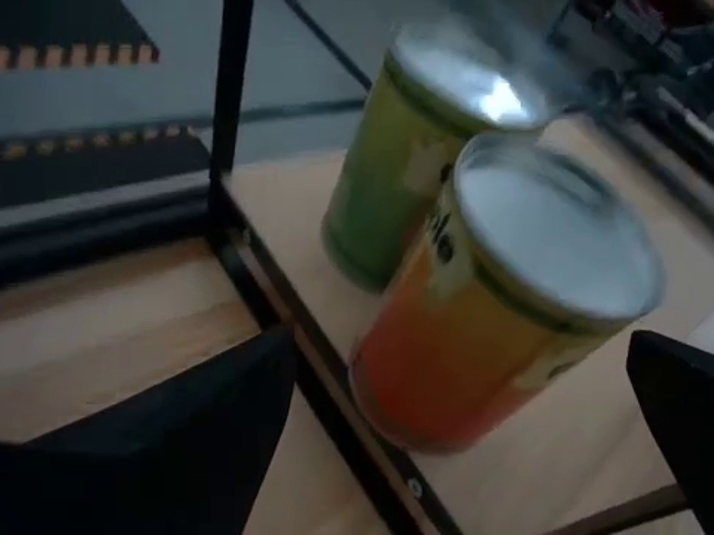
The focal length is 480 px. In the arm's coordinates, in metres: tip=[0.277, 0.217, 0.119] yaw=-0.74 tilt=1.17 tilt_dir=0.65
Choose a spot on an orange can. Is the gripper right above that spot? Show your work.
Orange can: pixel (530, 277)
Spot straight below the gripper: (331, 526)
Gap right in the picture ≈ 0.012 m
Gap up in the picture ≈ 0.020 m
Picture right, in the arm's axes = (cos(yaw), sin(yaw)) = (cos(-0.74), sin(-0.74)) = (0.738, -0.674)
Picture up, in the arm's axes = (-sin(yaw), cos(yaw)) = (0.674, 0.738)
Move = gap right * picture right + gap up * picture up = 0.012 * (0.738, -0.674) + 0.020 * (0.674, 0.738) = (0.022, 0.007) m
New position = tip + move = (0.277, 0.217) + (0.022, 0.007) = (0.299, 0.224) m
Length of the move = sqrt(0.022^2 + 0.007^2) = 0.023 m
Lined up (within 0.02 m)? 0.023 >= 0.02, so no
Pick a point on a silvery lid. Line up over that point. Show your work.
Silvery lid: pixel (452, 64)
Spot straight below the gripper: (331, 526)
Gap right in the picture ≈ -0.009 m, ignoring height (the point only appears right of the landing spot because of the viewpoint)
Gap up in the picture ≈ 0.118 m
Picture right, in the arm's axes = (cos(yaw), sin(yaw)) = (cos(-0.74), sin(-0.74)) = (0.738, -0.674)
Picture up, in the arm's axes = (-sin(yaw), cos(yaw)) = (0.674, 0.738)
Move = gap right * picture right + gap up * picture up = -0.009 * (0.738, -0.674) + 0.118 * (0.674, 0.738) = (0.073, 0.093) m
New position = tip + move = (0.277, 0.217) + (0.073, 0.093) = (0.350, 0.310) m
Length of the move = sqrt(0.073^2 + 0.093^2) = 0.118 m
Lined up before the move (within 0.02 m)? 0.118 >= 0.02, so no
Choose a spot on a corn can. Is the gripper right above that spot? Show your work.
Corn can: pixel (446, 97)
Spot straight below the gripper: (331, 526)
Gap right in the picture ≈ -0.012 m, ignoring height (the point only appears right of the landing spot because of the viewpoint)
Gap up in the picture ≈ 0.089 m
Picture right, in the arm's axes = (cos(yaw), sin(yaw)) = (cos(-0.74), sin(-0.74)) = (0.738, -0.674)
Picture up, in the arm's axes = (-sin(yaw), cos(yaw)) = (0.674, 0.738)
Move = gap right * picture right + gap up * picture up = -0.012 * (0.738, -0.674) + 0.089 * (0.674, 0.738) = (0.051, 0.074) m
New position = tip + move = (0.277, 0.217) + (0.051, 0.074) = (0.328, 0.291) m
Length of the move = sqrt(0.051^2 + 0.074^2) = 0.090 m
Lined up (within 0.02 m)? 0.090 >= 0.02, so no
